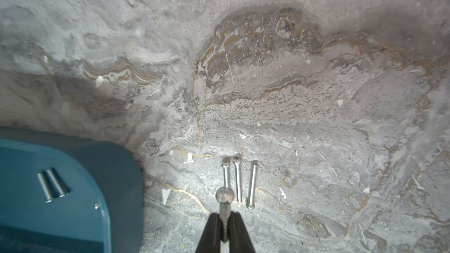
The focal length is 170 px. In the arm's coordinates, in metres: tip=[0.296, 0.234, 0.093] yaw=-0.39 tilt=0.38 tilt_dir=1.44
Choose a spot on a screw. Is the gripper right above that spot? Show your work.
Screw: pixel (250, 203)
Where the gripper would land: (236, 169)
Offset right in the picture ≈ 0.015 m
Offset up in the picture ≈ -0.029 m
Picture right, in the arm's axes = (cos(yaw), sin(yaw)) = (cos(-0.39), sin(-0.39)) = (0.925, -0.380)
Picture up, in the arm's axes = (-sin(yaw), cos(yaw)) = (0.380, 0.925)
Move = offset right · picture right + offset up · picture up = 0.015 · (0.925, -0.380) + (-0.029) · (0.380, 0.925) = (0.003, -0.033) m
New position = tip + move = (0.296, 0.234) + (0.003, -0.033) = (0.299, 0.201) m
Distance to move = √(0.003² + (-0.033)²) = 0.033 m
Lined up (within 0.02 m)? 0.033 ≥ 0.02, so no
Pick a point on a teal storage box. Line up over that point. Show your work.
Teal storage box: pixel (75, 236)
Where the gripper would land: (236, 169)
Offset right in the picture ≈ -0.188 m
Offset up in the picture ≈ -0.084 m
Picture right, in the arm's axes = (cos(yaw), sin(yaw)) = (cos(-0.39), sin(-0.39)) = (0.925, -0.380)
Picture up, in the arm's axes = (-sin(yaw), cos(yaw)) = (0.380, 0.925)
Move = offset right · picture right + offset up · picture up = -0.188 · (0.925, -0.380) + (-0.084) · (0.380, 0.925) = (-0.206, -0.006) m
New position = tip + move = (0.296, 0.234) + (-0.206, -0.006) = (0.090, 0.228) m
Distance to move = √((-0.206)² + (-0.006)²) = 0.206 m
Lined up before moving (within 0.02 m)? 0.206 ≥ 0.02, so no
